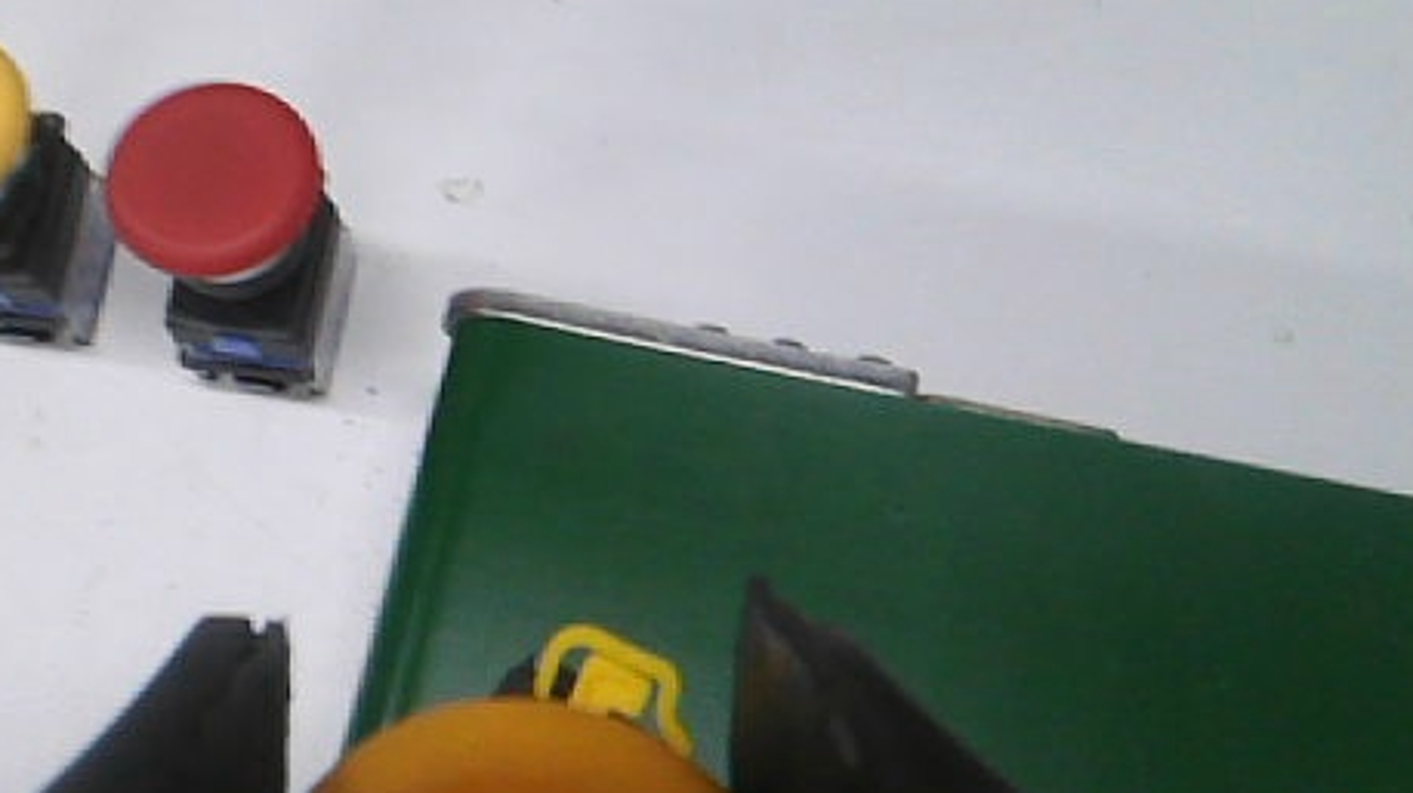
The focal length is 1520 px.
**How wide does the red button at (217, 177) measure? Tell me briefly.**
Something like 0.037 metres.

